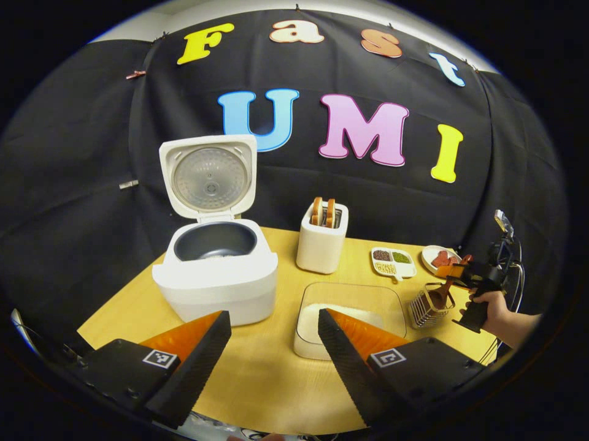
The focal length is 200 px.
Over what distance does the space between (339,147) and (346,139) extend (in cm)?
4.5

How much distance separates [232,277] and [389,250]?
0.597m

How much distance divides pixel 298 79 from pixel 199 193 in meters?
0.601

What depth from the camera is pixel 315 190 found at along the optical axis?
749mm

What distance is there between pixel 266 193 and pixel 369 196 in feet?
1.342

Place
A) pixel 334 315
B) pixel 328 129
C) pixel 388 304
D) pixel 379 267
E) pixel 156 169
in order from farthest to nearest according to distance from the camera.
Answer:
1. pixel 156 169
2. pixel 328 129
3. pixel 379 267
4. pixel 388 304
5. pixel 334 315

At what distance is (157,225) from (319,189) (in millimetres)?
830

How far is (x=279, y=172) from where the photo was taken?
73.0 centimetres

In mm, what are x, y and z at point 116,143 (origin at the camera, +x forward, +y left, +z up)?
(553, 803, 426)

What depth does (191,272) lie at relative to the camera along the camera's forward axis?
0.874 ft

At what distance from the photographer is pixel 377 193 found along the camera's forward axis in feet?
2.386

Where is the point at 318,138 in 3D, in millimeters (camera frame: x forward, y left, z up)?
(665, -97, 345)

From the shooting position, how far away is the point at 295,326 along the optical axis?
1.231 ft

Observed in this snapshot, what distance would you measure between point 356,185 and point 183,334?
2.438 ft

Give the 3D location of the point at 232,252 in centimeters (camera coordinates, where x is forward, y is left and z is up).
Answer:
(51.4, 16.9, -10.1)

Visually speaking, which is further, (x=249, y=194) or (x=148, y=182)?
(x=148, y=182)

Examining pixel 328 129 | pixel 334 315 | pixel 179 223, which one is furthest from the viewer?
pixel 179 223

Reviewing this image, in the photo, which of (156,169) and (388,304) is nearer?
(388,304)

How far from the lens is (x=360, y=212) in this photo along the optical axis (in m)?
0.762

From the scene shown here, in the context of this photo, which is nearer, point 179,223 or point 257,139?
point 257,139

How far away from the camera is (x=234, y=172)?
45.6 cm

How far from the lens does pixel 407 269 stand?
56.1 centimetres

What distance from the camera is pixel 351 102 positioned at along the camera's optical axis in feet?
1.905
